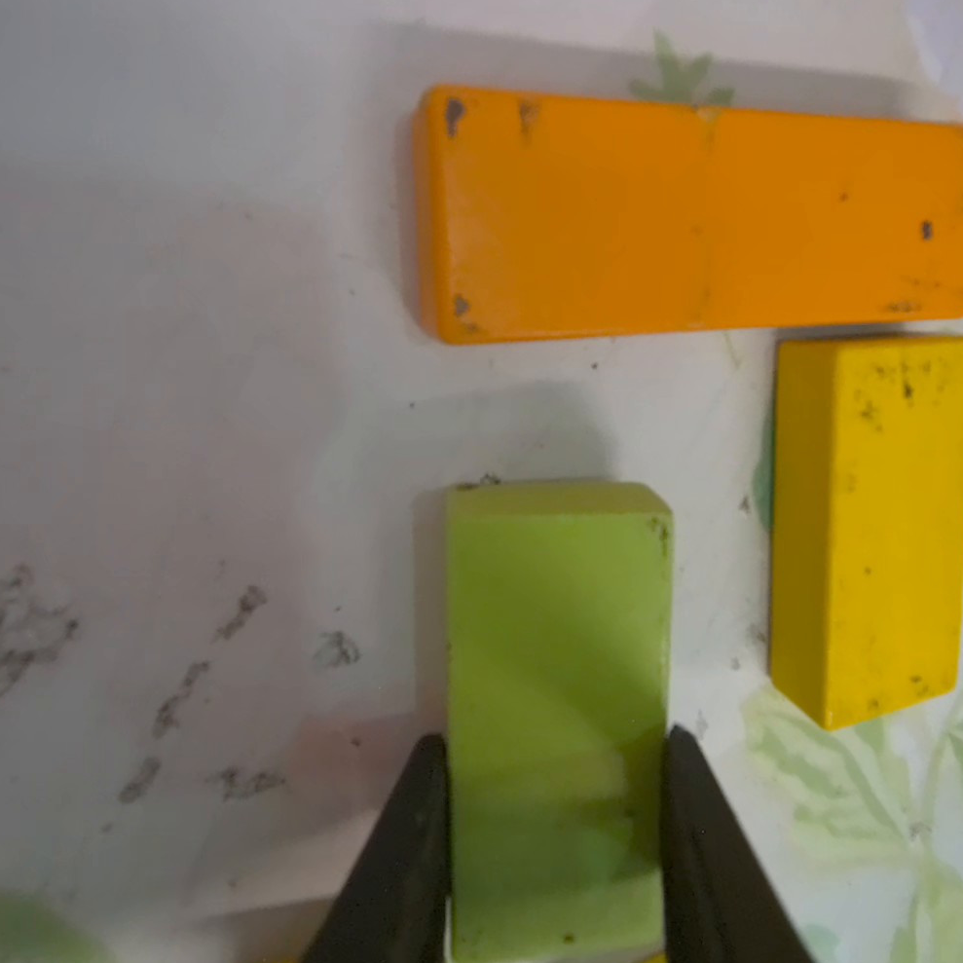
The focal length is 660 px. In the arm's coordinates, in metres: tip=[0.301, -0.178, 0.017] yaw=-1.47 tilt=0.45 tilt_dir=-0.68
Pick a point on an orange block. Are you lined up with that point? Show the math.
Orange block: at (692, 216)
Where the gripper would land: (561, 774)
Error right in the picture ≈ 0.017 m
Error up in the picture ≈ 0.074 m
Picture right, in the arm's axes = (cos(yaw), sin(yaw)) = (cos(-1.47), sin(-1.47)) = (0.101, -0.995)
Picture up, in the arm's axes = (-sin(yaw), cos(yaw)) = (0.995, 0.101)
Move = error right * picture right + error up * picture up = 0.017 * (0.101, -0.995) + 0.074 * (0.995, 0.101) = (0.075, -0.009) m
New position = tip + move = (0.301, -0.178) + (0.075, -0.009) = (0.376, -0.187) m
Length of the move = sqrt(0.075^2 + (-0.009)^2) = 0.076 m
Lined up (within 0.02 m)? 0.076 >= 0.02, so no
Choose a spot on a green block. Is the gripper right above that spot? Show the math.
Green block: at (559, 648)
Where the gripper would land: (561, 774)
Error right in the picture ≈ -0.003 m
Error up in the picture ≈ 0.022 m
Picture right, in the arm's axes = (cos(yaw), sin(yaw)) = (cos(-1.47), sin(-1.47)) = (0.101, -0.995)
Picture up, in the arm's axes = (-sin(yaw), cos(yaw)) = (0.995, 0.101)
Move = error right * picture right + error up * picture up = -0.003 * (0.101, -0.995) + 0.022 * (0.995, 0.101) = (0.022, 0.005) m
New position = tip + move = (0.301, -0.178) + (0.022, 0.005) = (0.323, -0.173) m
Length of the move = sqrt(0.022^2 + 0.005^2) = 0.023 m
Lined up (within 0.02 m)? 0.023 >= 0.02, so no
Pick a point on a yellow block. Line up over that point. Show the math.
Yellow block: at (870, 529)
Where the gripper would land: (561, 774)
Error right in the picture ≈ 0.051 m
Error up in the picture ≈ 0.030 m
Picture right, in the arm's axes = (cos(yaw), sin(yaw)) = (cos(-1.47), sin(-1.47)) = (0.101, -0.995)
Picture up, in the arm's axes = (-sin(yaw), cos(yaw)) = (0.995, 0.101)
Move = error right * picture right + error up * picture up = 0.051 * (0.101, -0.995) + 0.030 * (0.995, 0.101) = (0.035, -0.048) m
New position = tip + move = (0.301, -0.178) + (0.035, -0.048) = (0.336, -0.226) m
Length of the move = sqrt(0.035^2 + (-0.048)^2) = 0.059 m
Lined up already (within 0.02 m)? 0.059 >= 0.02, so no
